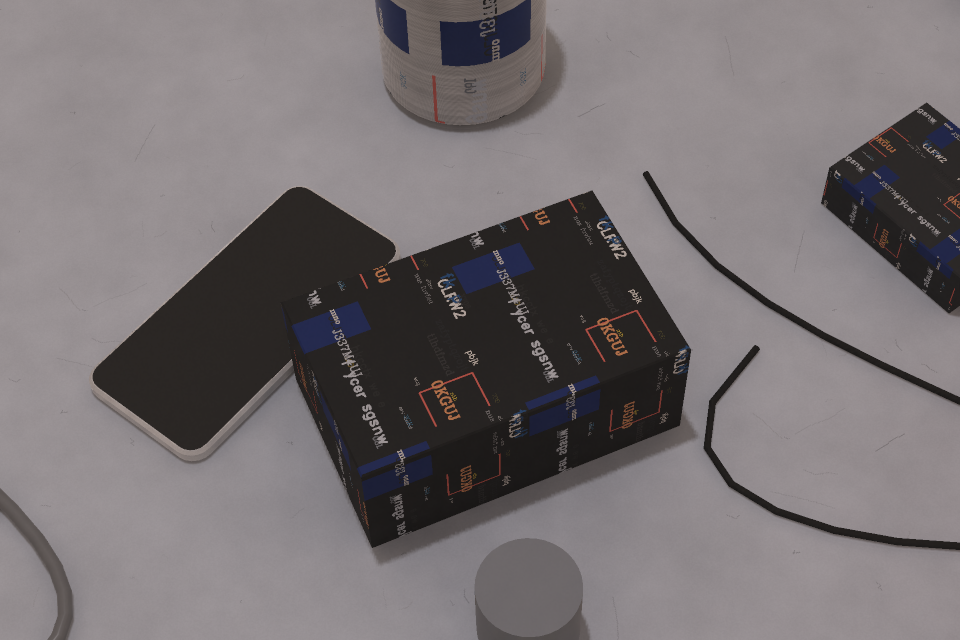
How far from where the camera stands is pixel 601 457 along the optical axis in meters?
0.775

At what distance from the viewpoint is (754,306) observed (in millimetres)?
821

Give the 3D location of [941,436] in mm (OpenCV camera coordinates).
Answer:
(213, 54, 778)

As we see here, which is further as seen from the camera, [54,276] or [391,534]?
[54,276]

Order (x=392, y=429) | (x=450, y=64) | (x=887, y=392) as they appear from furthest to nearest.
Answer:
(x=450, y=64) → (x=887, y=392) → (x=392, y=429)

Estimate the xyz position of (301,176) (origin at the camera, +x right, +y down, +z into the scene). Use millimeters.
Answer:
(-93, -74, 874)

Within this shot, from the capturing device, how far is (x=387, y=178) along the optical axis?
87.2 cm

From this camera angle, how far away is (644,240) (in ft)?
2.775

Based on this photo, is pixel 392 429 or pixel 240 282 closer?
pixel 392 429

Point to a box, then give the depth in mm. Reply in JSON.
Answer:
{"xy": [486, 365], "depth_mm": 727}

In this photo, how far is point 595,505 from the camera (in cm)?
76.0

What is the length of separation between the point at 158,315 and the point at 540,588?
0.244m

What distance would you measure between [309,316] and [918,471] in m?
0.285

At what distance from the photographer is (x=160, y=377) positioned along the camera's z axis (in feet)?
2.607

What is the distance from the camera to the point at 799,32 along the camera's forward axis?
36.45 inches

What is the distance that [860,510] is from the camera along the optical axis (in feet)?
2.482

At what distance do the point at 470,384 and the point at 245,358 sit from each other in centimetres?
13.3

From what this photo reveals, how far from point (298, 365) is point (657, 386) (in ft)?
0.537
